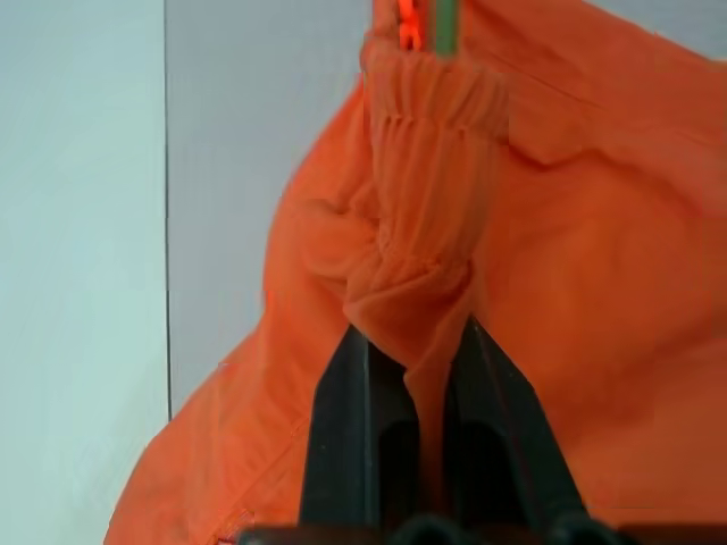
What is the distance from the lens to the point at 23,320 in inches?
13.58

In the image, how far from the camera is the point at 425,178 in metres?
0.06

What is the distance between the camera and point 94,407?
11.94 inches

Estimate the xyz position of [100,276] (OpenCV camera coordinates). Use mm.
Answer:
(-195, 2, 330)

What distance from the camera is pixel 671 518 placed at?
170 millimetres

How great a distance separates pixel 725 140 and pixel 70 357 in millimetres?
410

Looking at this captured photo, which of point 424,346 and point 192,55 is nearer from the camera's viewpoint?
point 424,346

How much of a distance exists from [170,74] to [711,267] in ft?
1.26

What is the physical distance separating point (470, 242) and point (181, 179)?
1.007ft

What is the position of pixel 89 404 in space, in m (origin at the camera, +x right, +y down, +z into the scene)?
(-0.189, 0.090, 0.305)

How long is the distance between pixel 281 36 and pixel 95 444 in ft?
1.04

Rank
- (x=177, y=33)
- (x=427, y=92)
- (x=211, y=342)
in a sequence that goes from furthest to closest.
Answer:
(x=177, y=33), (x=211, y=342), (x=427, y=92)

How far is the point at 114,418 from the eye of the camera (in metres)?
0.30

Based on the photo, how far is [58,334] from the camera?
12.97 inches

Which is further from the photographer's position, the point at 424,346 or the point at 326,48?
the point at 326,48

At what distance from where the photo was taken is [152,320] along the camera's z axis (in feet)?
1.00

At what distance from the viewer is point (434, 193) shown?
0.206 feet

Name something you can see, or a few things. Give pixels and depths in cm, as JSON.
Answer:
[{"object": "waistband", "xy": [420, 261], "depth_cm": 6.4}]
